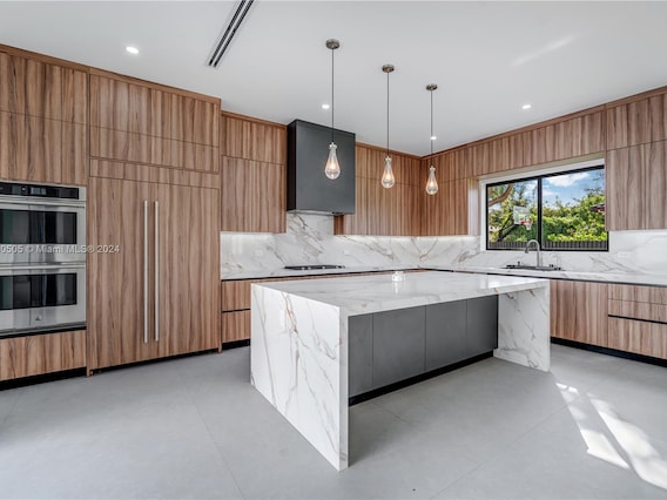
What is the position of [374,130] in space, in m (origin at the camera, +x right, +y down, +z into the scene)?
(0.58, -1.67, 4.81)

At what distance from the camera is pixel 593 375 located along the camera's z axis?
9.89 feet

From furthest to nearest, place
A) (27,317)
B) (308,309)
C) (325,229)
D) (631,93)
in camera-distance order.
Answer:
(325,229)
(631,93)
(27,317)
(308,309)

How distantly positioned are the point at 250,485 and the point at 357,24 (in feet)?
9.66

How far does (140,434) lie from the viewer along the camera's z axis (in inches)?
85.3

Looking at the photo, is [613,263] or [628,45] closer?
[628,45]

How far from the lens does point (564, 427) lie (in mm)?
2132

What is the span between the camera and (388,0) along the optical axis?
87.7 inches

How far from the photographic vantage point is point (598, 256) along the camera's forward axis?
4.12 metres

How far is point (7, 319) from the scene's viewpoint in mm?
2854

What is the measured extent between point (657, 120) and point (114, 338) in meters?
5.70

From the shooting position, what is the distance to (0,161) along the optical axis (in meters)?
2.84

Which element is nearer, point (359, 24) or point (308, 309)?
point (308, 309)

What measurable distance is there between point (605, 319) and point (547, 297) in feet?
3.53

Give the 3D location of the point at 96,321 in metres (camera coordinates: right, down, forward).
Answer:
(-2.12, 0.64, 3.18)

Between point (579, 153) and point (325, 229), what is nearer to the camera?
point (579, 153)

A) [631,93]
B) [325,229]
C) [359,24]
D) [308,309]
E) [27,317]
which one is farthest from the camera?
[325,229]

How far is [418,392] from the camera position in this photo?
269cm

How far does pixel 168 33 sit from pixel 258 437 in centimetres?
295

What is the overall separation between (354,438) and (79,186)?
3105 millimetres

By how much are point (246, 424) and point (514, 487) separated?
158 cm

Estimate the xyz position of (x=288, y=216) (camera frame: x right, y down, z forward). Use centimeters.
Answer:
(-65, -49, 502)

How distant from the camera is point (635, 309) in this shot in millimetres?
3340
